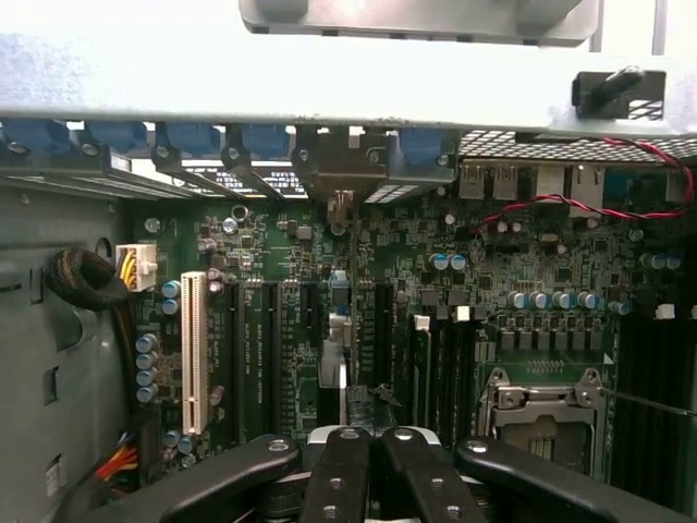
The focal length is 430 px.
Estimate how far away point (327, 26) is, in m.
0.243
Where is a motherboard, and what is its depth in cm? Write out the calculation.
Pixel: (449, 320)
Endpoints: (137, 316), (621, 324)
Size in the image = sqrt((621 - 137)^2 + (324 - 316)^2) = 484 px
True size ≈ 27.4 cm
Distance = focal length * true size / size in the image = 430 * 27.4 / 484 = 24.3 cm
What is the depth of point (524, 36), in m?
0.250
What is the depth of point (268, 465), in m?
0.090
